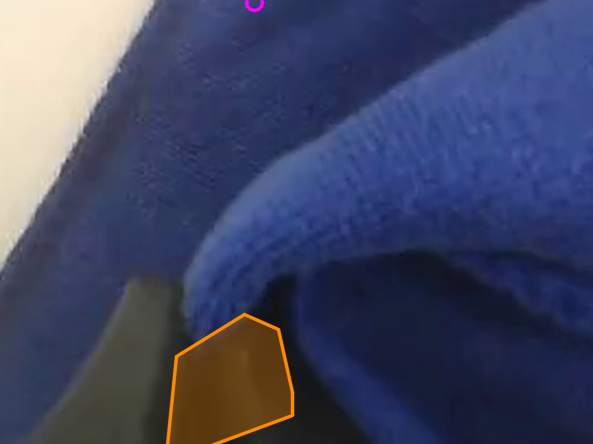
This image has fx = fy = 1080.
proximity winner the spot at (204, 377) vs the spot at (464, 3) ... The spot at (204, 377).
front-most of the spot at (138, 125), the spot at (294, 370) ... The spot at (294, 370).
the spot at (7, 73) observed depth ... 199 millimetres.
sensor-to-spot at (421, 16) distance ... 184 millimetres.
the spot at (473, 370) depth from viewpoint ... 168 millimetres.
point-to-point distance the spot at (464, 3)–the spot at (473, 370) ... 60 millimetres.
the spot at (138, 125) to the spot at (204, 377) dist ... 97 millimetres.
